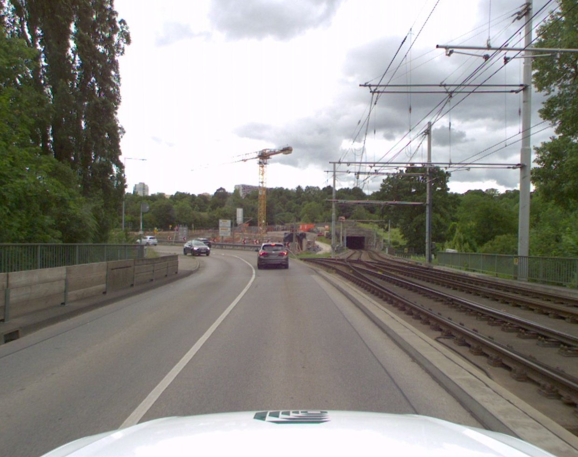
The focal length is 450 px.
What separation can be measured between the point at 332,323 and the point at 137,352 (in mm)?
3609

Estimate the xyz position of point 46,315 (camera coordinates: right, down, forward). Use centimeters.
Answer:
(-450, 161, 831)

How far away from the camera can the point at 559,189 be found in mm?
34747

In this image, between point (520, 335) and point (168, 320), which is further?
point (168, 320)

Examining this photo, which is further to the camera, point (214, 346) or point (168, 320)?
point (168, 320)

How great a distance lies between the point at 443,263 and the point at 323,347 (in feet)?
87.9

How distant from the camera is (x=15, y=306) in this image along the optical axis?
7.78m

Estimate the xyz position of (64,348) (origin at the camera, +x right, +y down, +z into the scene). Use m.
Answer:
(-3.31, 1.74, 6.57)

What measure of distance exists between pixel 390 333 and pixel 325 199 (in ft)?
93.2

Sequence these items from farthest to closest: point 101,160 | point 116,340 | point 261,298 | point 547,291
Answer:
point 101,160, point 547,291, point 261,298, point 116,340

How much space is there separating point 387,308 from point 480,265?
586 inches

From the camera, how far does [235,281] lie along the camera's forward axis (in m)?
17.7

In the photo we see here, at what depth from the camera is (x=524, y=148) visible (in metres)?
19.8

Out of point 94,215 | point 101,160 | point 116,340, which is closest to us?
point 116,340

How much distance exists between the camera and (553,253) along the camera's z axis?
1970 cm

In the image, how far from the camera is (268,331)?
7.78 meters

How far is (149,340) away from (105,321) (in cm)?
206

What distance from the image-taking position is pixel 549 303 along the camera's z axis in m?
10.6

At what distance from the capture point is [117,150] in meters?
27.3

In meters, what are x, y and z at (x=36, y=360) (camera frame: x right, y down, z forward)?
(-3.32, 1.71, 5.87)

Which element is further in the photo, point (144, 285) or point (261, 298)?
point (144, 285)

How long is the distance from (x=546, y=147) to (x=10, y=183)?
120 ft

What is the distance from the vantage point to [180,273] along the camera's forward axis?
66.0 feet
